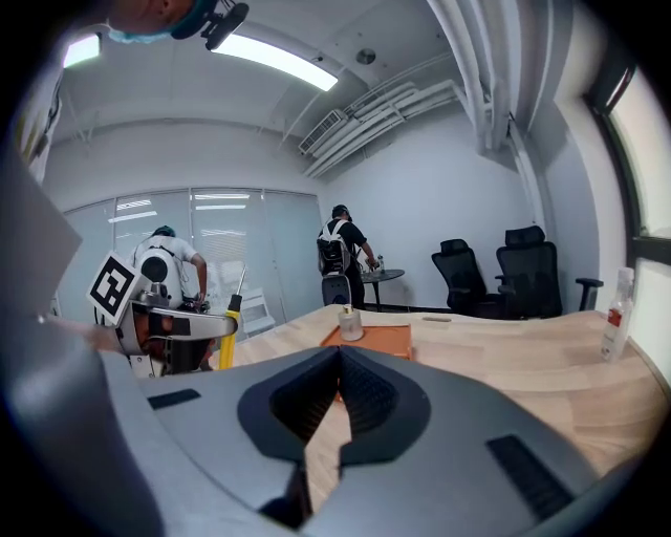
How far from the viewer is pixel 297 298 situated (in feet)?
8.200

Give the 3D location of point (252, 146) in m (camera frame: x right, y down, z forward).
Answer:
(-1.435, -2.005, 2.026)

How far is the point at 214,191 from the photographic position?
1.730 m

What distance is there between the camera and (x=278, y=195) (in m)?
2.369

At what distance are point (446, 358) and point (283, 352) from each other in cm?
53.5

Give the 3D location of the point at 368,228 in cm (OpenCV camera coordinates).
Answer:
(47.4, -65.1, 250.8)

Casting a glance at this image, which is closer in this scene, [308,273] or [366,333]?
[366,333]

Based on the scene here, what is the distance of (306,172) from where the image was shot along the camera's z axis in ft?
8.499

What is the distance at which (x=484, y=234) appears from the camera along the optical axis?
4.603 feet

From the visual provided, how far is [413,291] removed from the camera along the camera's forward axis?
7.146 ft

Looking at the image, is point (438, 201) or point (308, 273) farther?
point (308, 273)

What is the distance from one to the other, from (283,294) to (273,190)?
1672 millimetres

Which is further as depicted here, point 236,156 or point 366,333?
point 236,156

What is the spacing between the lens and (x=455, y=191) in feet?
5.060

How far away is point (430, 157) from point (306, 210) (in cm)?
211.3

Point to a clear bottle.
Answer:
[615,298]

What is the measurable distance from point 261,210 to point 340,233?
146.7 cm

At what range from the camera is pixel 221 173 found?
1.769 m
